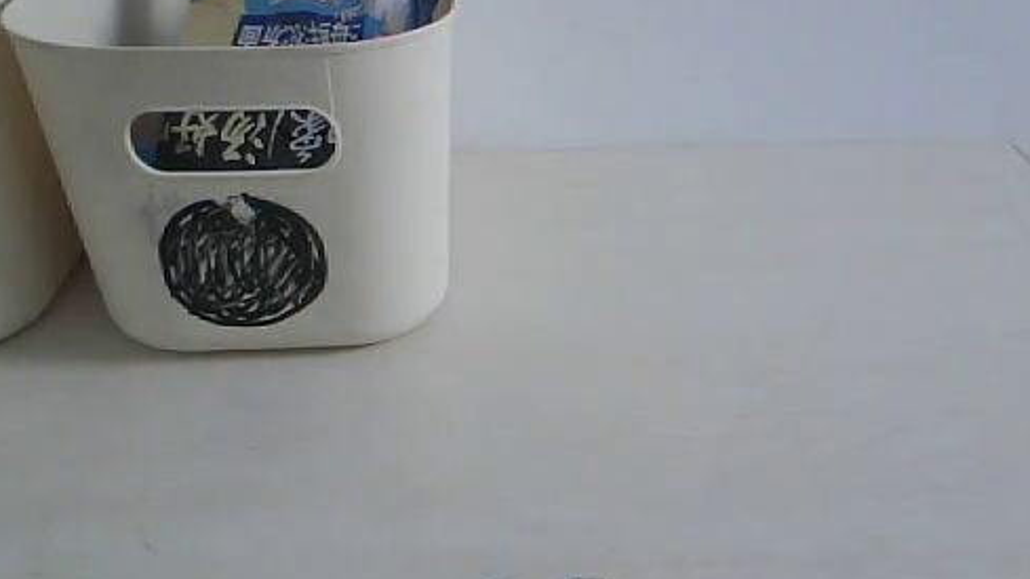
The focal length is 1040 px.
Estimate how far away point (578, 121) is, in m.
0.66
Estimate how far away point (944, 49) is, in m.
0.64
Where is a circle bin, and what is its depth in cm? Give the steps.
Pixel: (386, 188)
Opposite edges: (47, 133), (449, 133)
Span in pixels = 449 - 47 = 402 px
Actual span ≈ 15.6 cm
Depth = focal length * actual span / span in pixels = 1040 * 15.6 / 402 = 40.4 cm
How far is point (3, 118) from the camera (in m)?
0.43
